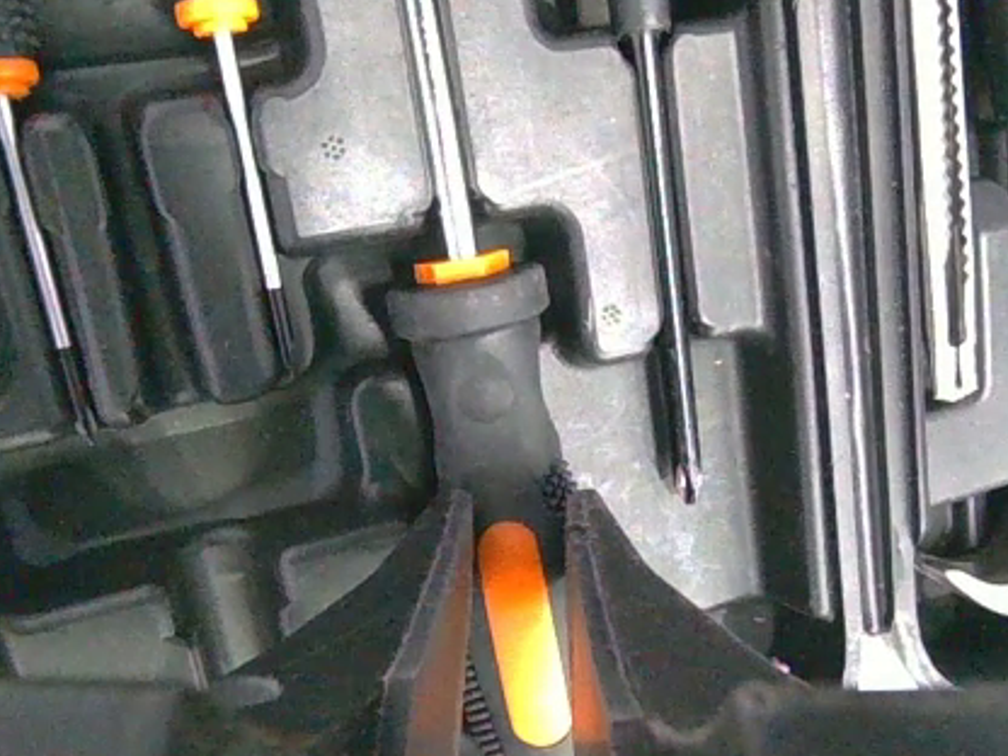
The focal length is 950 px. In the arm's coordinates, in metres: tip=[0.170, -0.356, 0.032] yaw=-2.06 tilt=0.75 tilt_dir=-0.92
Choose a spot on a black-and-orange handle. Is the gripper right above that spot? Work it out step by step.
Black-and-orange handle: at (471, 325)
Going straight down, the gripper lands at: (515, 511)
Error right in the image ≈ -0.007 m
Error up in the image ≈ 0.030 m
Image right, in the arm's axes = (cos(yaw), sin(yaw)) = (cos(-2.06), sin(-2.06)) = (-0.470, -0.883)
Image up, in the arm's axes = (-sin(yaw), cos(yaw)) = (0.883, -0.470)
Move = error right × image right + error up × image up = -0.007 × (-0.470, -0.883) + 0.030 × (0.883, -0.470) = (0.030, -0.008) m
Target = tip + move = (0.170, -0.356) + (0.030, -0.008) = (0.200, -0.364) m
Length of the move = √(0.030² + (-0.008)²) = 0.031 m
Lined up (within 0.02 m)? 0.031 ≥ 0.02, so no
